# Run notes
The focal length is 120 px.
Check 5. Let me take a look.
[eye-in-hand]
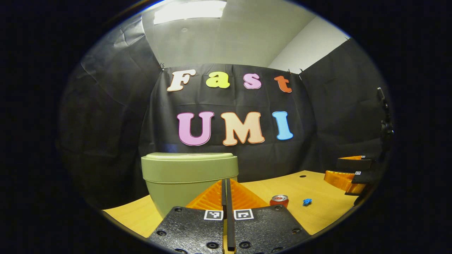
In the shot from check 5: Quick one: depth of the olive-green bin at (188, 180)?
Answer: 180mm
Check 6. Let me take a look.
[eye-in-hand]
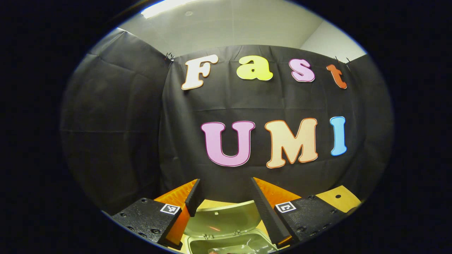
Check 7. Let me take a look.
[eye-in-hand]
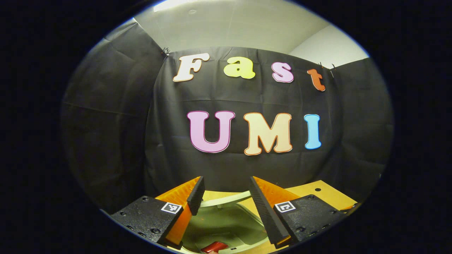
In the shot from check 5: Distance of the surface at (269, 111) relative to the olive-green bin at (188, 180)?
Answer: 887mm
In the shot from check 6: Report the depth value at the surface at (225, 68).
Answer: 620mm
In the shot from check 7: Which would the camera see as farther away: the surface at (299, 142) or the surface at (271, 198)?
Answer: The surface at (299, 142)
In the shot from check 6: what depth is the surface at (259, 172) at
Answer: 573mm
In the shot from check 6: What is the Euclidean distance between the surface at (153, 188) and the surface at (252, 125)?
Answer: 797mm
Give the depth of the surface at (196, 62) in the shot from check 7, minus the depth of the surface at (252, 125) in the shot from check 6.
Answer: 125mm
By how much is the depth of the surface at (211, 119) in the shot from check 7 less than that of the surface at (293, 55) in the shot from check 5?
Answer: 406mm
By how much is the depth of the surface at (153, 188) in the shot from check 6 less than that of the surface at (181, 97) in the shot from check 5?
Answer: 347mm
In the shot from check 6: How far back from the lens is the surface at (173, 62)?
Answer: 727mm
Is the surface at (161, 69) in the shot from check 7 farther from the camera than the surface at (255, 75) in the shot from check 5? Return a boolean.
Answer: False
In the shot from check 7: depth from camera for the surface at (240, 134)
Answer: 668mm
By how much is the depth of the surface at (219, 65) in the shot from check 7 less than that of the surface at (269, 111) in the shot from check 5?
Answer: 205mm
